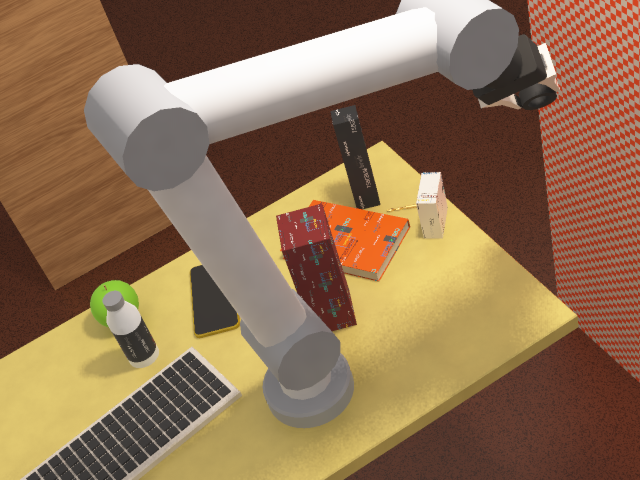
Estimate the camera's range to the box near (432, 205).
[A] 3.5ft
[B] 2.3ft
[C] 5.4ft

C

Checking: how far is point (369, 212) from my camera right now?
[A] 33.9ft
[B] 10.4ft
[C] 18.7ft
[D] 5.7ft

D

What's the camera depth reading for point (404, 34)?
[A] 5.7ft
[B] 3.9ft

B

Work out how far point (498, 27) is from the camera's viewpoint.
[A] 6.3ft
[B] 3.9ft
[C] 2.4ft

B

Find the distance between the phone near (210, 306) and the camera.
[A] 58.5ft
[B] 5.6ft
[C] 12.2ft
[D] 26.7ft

B

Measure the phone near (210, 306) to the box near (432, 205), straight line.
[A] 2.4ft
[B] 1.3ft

B

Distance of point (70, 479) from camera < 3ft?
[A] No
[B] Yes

A

